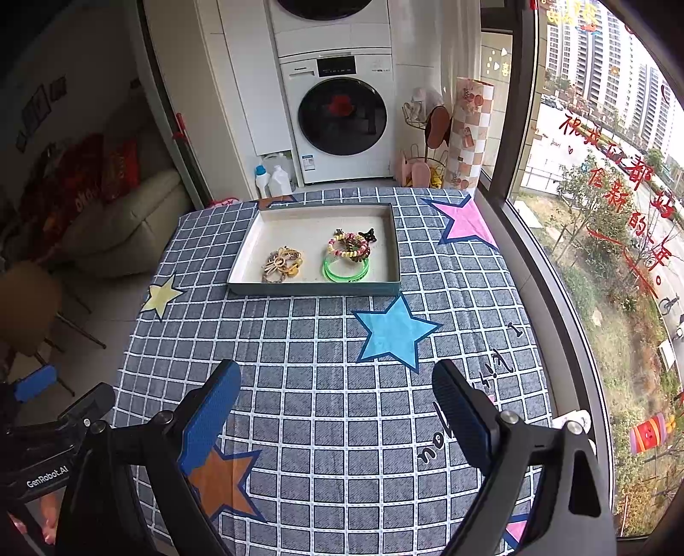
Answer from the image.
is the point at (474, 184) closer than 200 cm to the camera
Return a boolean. True
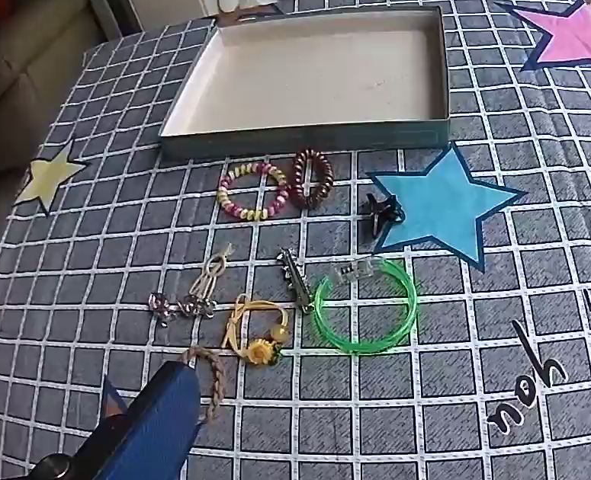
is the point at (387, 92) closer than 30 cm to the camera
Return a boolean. False
